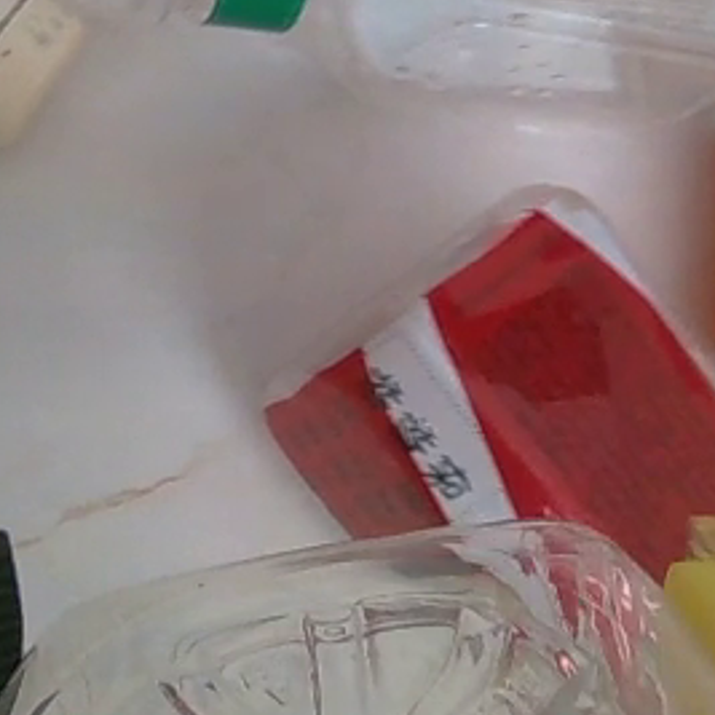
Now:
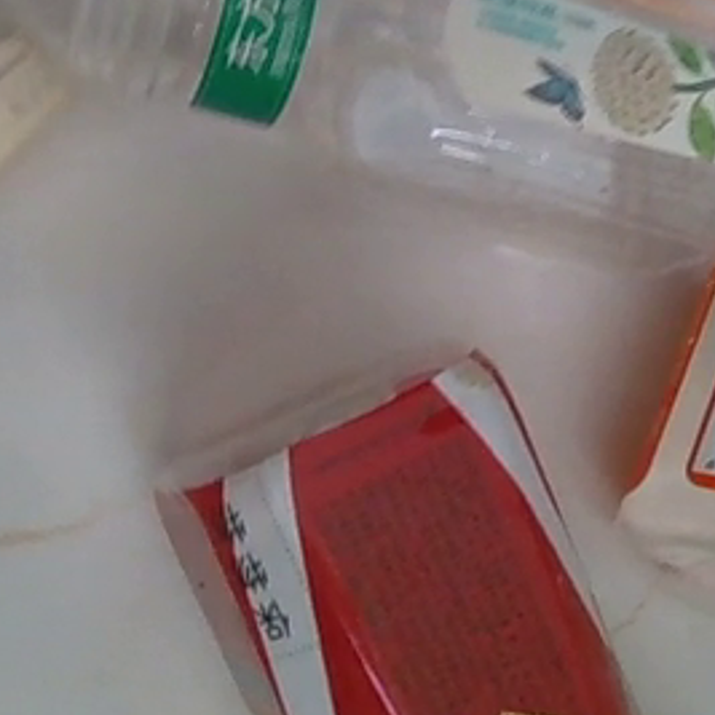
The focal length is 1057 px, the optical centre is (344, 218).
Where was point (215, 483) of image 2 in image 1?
[353, 353]
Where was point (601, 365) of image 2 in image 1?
[646, 220]
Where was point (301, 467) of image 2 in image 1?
[442, 311]
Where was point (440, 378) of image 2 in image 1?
[548, 208]
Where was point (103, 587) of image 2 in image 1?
[228, 529]
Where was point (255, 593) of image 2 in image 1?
[422, 453]
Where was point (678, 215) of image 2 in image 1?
[704, 38]
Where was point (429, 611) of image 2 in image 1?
[600, 432]
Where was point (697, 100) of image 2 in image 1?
out of view
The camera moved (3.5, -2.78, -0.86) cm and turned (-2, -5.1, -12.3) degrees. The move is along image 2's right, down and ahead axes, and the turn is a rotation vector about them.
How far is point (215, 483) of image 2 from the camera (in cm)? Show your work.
Same point in image 1: (353, 353)
Lens distortion: small
With the camera's turn undone = (353, 353) rotated by (2, 5.1, 12.3) degrees = (421, 325)
Disparity in x = 421 − 215 = 206 px
Pixels from centre = 421 − 344 = 77 px
Depth = (focal length × move right − pixels from centre × move ahead) / disparity = (1057 × 3.5 − 77 × (-0.86)) / 206 = (3699.5 − (-66.22)) / 206 = 3765.72 / 206 = 18.3 cm
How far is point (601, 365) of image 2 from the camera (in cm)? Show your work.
Same point in image 1: (646, 220)
Lens distortion: small
With the camera's turn undone = (646, 220) rotated by (2, 5.1, 12.3) degrees = (746, 259)
Disparity in x = 746 − 601 = 145 px
Pixels from centre = 746 − 344 = 402 px
Depth = (focal length × move right − pixels from centre × move ahead) / disparity = (1057 × 3.5 − 402 × (-0.86)) / 145 = (3699.5 − (-345.72)) / 145 = 4045.22 / 145 = 27.9 cm
